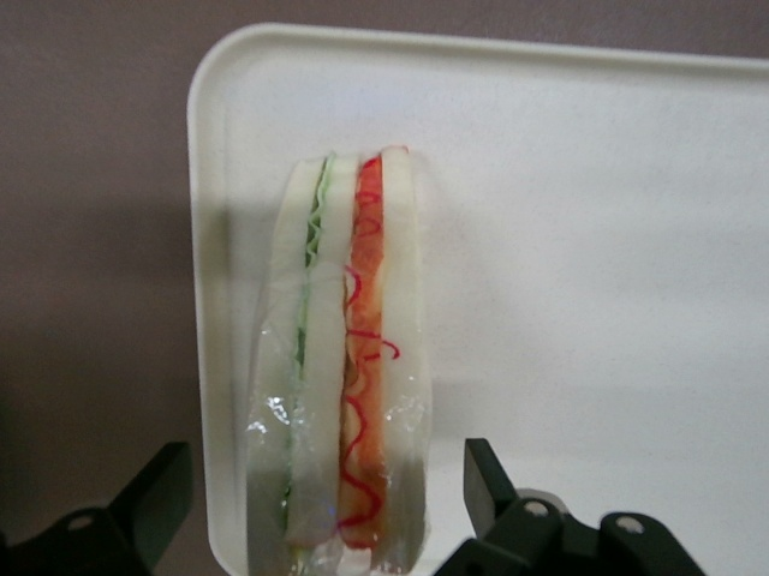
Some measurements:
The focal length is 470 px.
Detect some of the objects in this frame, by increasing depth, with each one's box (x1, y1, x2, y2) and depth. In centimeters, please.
- wrapped sandwich: [246, 148, 430, 576], 12.6 cm
- white tray: [189, 25, 769, 575], 19.7 cm

